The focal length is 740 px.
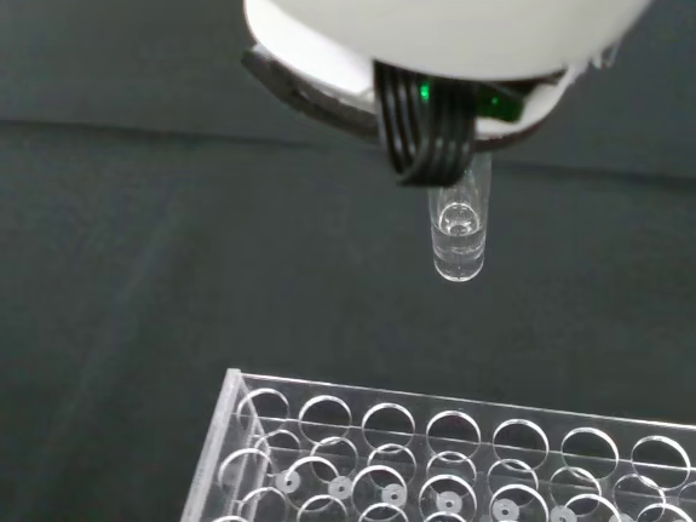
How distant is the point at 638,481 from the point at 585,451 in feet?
0.08

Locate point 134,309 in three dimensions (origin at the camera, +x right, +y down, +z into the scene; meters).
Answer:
(-0.115, 0.026, 0.402)

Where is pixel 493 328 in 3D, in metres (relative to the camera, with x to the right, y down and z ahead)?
(0.075, 0.035, 0.380)

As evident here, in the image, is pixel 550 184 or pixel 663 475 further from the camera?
pixel 550 184

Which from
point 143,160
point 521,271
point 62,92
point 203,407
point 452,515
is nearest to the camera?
point 452,515

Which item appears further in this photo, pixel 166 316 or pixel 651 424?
pixel 166 316

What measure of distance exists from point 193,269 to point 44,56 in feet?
0.81

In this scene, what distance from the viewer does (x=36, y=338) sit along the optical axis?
39.5cm

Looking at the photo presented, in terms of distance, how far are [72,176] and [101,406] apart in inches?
6.69

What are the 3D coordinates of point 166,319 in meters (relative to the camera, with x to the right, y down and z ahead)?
(-0.097, 0.031, 0.397)

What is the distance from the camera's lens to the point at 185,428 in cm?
35.7

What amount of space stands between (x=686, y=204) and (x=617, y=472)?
179 mm

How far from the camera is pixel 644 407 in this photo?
347 mm

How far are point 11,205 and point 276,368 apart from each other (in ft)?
0.68

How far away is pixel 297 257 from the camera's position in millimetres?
418

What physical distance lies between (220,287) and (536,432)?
0.18 m

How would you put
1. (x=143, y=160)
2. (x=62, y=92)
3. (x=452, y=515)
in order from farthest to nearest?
(x=62, y=92) → (x=143, y=160) → (x=452, y=515)

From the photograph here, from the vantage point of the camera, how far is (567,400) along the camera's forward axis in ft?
1.16

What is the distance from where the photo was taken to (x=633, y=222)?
418 mm

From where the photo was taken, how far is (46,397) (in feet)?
1.22

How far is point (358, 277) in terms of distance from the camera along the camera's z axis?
40.6 cm

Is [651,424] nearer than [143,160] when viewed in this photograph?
Yes

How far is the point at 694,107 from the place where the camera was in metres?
0.47
